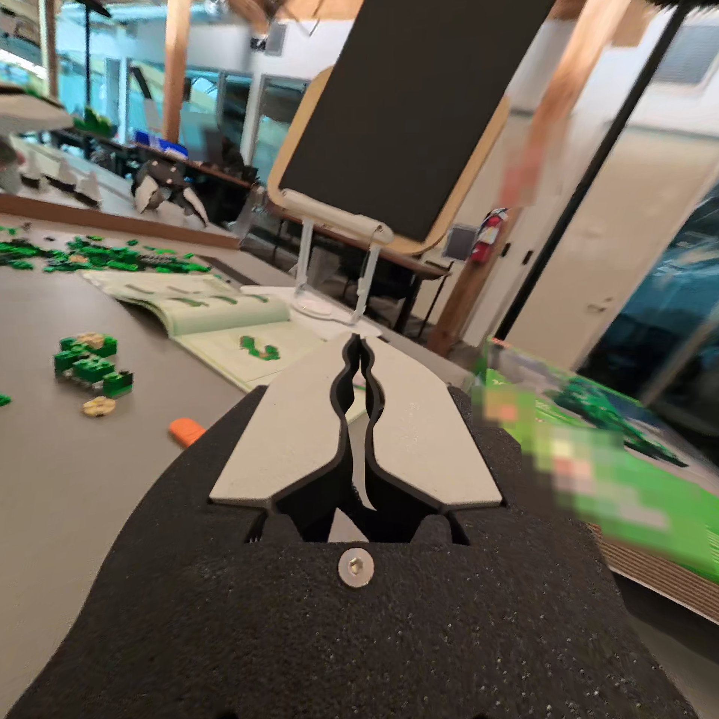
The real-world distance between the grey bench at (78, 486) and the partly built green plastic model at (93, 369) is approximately 9 centimetres.
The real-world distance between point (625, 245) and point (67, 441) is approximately 397 centimetres.
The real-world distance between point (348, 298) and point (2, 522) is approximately 360 centimetres.
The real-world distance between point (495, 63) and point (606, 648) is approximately 55 centimetres.
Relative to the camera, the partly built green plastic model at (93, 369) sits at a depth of 21 centimetres.
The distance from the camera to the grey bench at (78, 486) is 15 centimetres.
